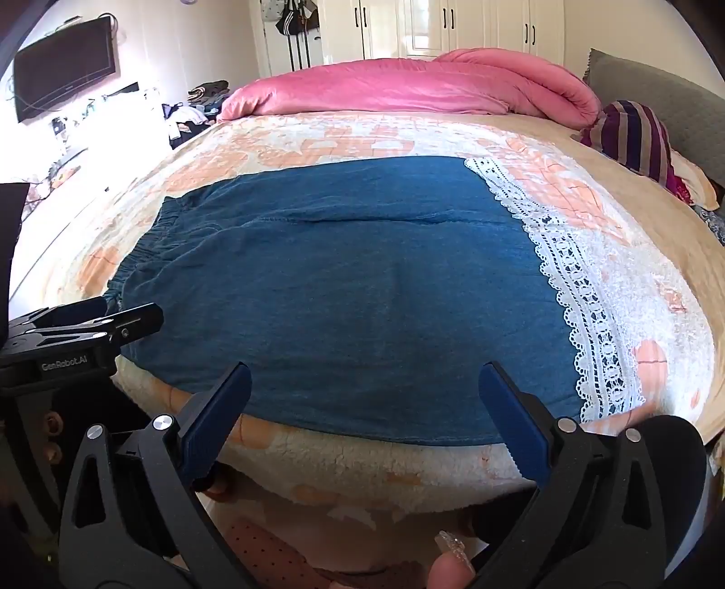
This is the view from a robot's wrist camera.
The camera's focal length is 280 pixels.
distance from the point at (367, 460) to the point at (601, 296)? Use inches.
9.4 inches
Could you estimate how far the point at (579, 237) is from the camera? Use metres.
0.235 metres
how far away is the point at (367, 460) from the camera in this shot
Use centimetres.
15.7 centimetres
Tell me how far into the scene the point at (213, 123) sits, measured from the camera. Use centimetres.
149.3 centimetres
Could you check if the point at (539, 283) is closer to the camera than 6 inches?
no
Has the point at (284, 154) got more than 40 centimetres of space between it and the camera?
yes
